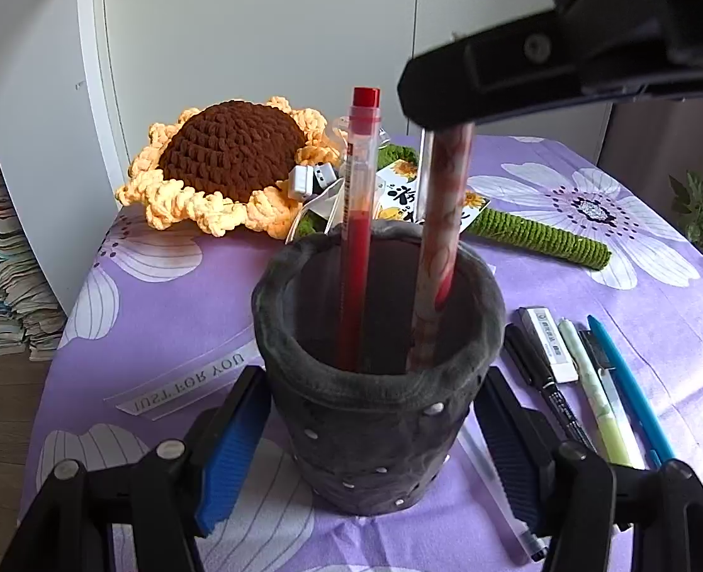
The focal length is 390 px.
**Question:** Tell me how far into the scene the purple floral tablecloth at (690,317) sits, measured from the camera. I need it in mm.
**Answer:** Maybe 224mm.

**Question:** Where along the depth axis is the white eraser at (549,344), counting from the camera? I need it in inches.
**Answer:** Roughly 8.0in.

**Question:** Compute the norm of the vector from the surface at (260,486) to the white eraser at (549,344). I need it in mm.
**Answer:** The distance is about 173mm.

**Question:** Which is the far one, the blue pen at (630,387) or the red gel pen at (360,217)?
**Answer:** The farther one is the blue pen.

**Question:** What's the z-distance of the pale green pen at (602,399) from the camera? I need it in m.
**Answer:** It's about 0.172m away.

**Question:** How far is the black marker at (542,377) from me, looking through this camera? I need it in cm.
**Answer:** About 18.8cm.

